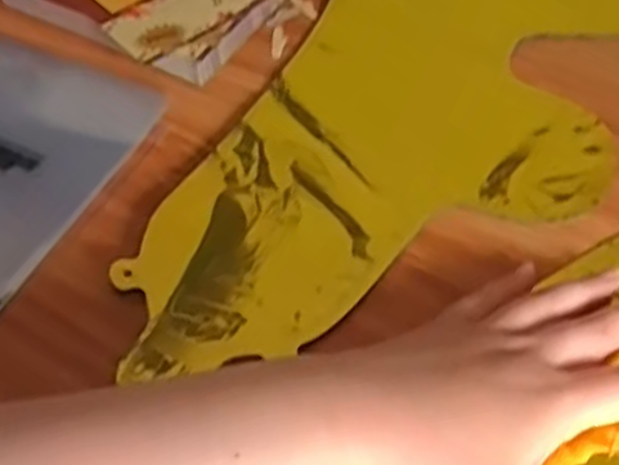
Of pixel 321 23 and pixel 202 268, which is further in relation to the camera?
pixel 321 23

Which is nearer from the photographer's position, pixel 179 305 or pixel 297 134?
pixel 179 305

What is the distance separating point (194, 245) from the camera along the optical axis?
0.417m

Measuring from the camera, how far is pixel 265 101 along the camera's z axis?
475 mm

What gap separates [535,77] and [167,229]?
0.224m

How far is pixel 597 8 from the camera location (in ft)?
1.672

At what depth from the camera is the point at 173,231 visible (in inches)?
16.51

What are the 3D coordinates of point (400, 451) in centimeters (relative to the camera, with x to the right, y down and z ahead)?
(3.2, 7.7, 30.6)

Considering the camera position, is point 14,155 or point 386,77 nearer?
point 14,155

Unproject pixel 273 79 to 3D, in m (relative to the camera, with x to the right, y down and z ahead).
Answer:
(-0.022, -0.091, 0.492)

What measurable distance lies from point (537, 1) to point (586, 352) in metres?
0.256

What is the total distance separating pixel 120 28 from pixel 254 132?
0.109 meters

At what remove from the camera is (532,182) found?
434mm

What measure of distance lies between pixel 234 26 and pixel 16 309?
0.683 feet

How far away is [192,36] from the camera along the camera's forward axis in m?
0.484

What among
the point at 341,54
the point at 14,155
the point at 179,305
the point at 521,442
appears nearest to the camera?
the point at 521,442

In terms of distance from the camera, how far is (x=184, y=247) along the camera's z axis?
16.33 inches

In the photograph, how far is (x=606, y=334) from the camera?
14.28 inches

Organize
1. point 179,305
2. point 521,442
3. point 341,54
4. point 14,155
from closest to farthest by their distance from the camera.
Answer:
1. point 521,442
2. point 179,305
3. point 14,155
4. point 341,54

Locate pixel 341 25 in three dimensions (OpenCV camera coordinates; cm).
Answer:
(2.0, -12.9, 51.3)

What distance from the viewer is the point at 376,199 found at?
0.458 metres

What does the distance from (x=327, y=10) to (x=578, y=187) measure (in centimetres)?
19.2

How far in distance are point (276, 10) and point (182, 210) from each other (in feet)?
0.544
